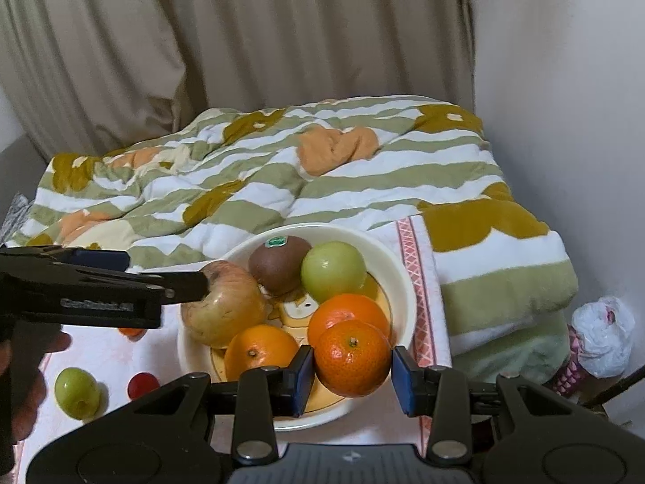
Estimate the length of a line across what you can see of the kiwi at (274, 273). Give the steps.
Physical span ≈ 5.6 cm
Edge pixels: (268, 295), (285, 235)
Span in the image = √((285 - 268)² + (295 - 235)²) = 62 px
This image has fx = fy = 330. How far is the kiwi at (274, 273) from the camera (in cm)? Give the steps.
Distance = focal length × physical span / span in the image = 330 × 5.6 / 62 = 29.8 cm
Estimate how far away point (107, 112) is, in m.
1.033
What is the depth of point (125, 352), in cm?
28.9
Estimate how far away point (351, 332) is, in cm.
13.2
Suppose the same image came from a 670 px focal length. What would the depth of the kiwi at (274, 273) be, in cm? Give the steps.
Distance = focal length × physical span / span in the image = 670 × 5.6 / 62 = 60.5 cm
